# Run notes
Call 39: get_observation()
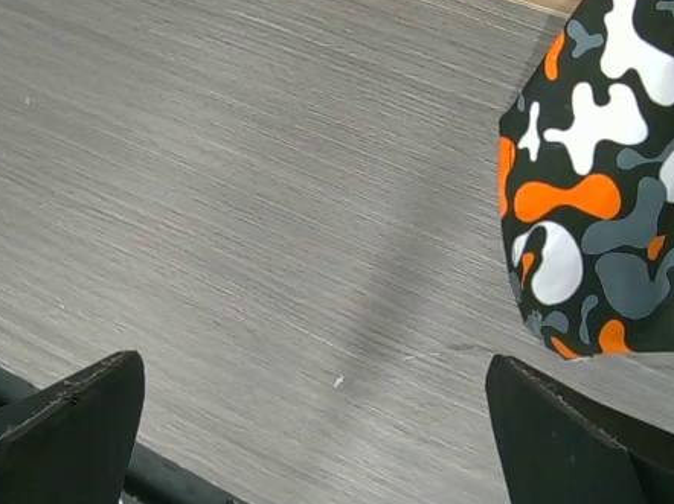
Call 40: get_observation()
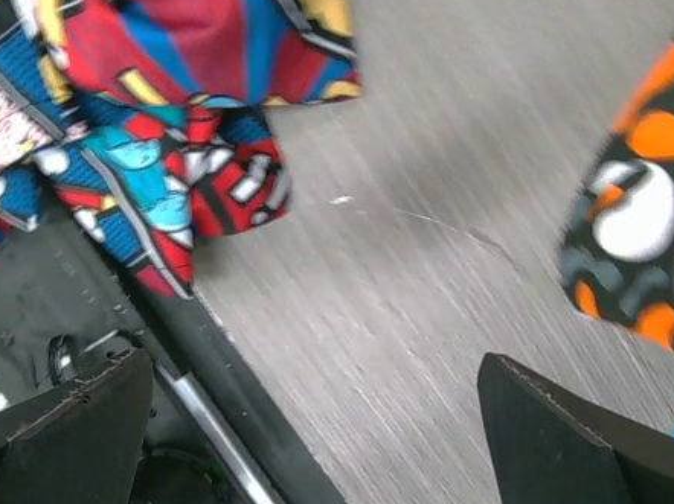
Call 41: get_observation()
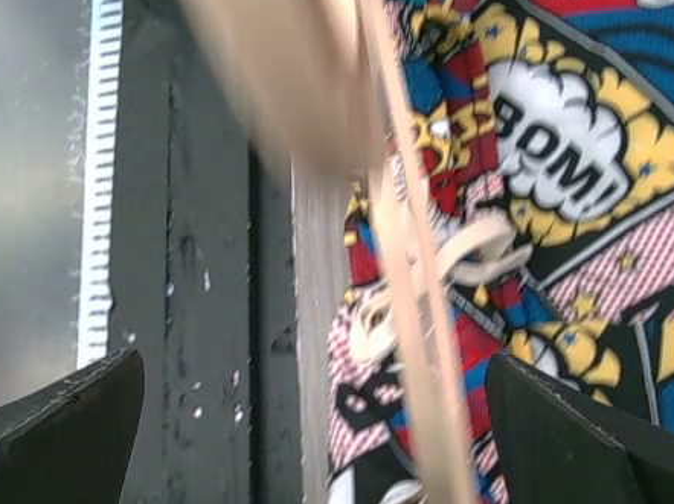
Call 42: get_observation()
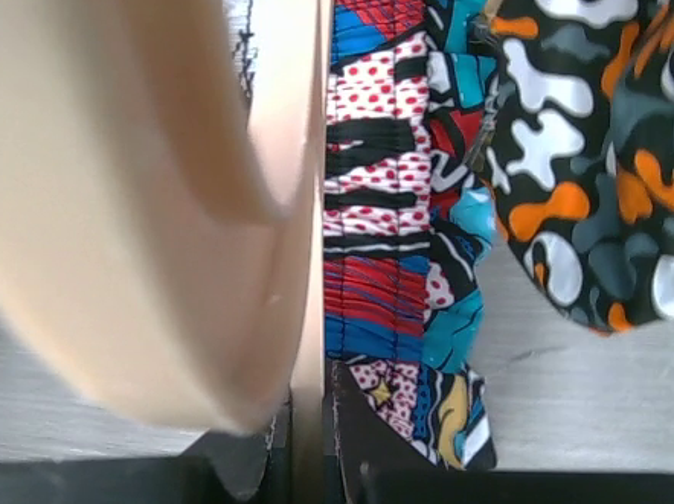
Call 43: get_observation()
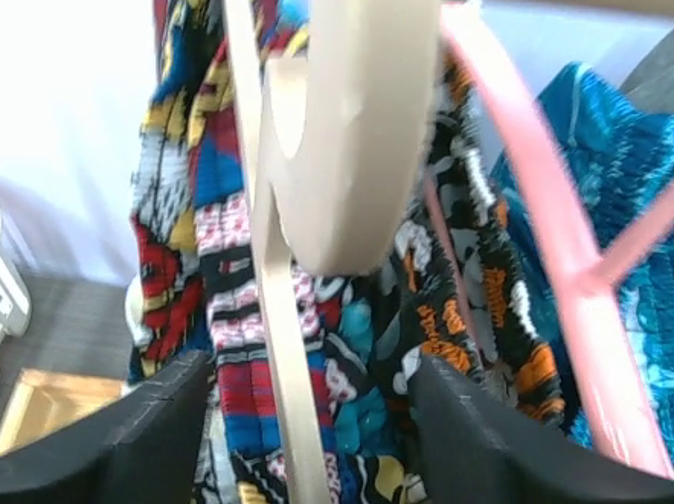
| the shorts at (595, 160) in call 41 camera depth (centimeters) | 35.3 |
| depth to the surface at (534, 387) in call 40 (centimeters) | 11.5 |
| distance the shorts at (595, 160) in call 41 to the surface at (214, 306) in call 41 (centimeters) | 25.5 |
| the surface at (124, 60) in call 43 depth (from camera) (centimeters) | 41.7 |
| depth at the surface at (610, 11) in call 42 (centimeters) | 34.0 |
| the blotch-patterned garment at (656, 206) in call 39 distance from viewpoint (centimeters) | 30.0 |
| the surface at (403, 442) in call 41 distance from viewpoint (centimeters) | 33.3 |
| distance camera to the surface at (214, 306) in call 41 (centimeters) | 40.4 |
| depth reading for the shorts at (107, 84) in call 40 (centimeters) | 25.7 |
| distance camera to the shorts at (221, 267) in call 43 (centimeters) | 20.3 |
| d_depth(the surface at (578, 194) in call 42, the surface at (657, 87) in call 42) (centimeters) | 11.2 |
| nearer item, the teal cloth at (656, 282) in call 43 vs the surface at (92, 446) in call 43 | surface at (92, 446) in call 43 |
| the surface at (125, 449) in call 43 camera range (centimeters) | 8.4 |
